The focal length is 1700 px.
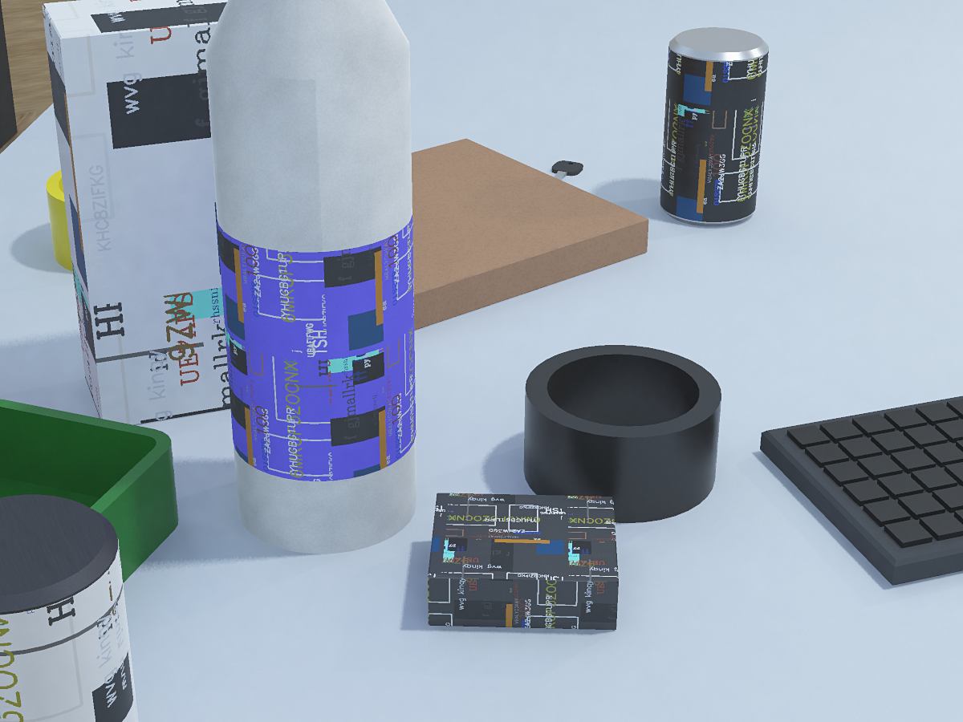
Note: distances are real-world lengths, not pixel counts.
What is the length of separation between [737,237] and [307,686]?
1.768ft

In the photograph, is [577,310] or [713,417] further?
[577,310]

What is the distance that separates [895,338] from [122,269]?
1.483ft

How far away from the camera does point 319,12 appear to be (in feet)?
2.284

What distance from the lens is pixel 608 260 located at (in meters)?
1.096

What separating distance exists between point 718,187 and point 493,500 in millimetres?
420

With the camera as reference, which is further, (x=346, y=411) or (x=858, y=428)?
(x=858, y=428)

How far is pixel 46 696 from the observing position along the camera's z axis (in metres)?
0.600

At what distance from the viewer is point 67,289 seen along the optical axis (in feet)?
3.488

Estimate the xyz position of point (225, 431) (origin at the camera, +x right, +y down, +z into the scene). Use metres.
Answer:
(-0.136, 0.038, 0.904)

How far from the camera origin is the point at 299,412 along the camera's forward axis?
30.19 inches

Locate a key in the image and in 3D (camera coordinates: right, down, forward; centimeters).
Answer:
(566, 168), at (6.3, -14.1, 124.5)

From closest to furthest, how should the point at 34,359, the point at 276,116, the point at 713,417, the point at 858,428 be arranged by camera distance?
the point at 276,116, the point at 713,417, the point at 858,428, the point at 34,359

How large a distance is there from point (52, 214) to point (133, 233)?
0.796 feet

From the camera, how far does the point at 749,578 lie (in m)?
0.785

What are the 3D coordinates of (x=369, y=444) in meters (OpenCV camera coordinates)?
(-0.052, 0.039, 0.782)

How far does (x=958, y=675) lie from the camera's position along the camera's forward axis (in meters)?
0.722

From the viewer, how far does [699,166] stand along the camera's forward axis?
3.724 feet
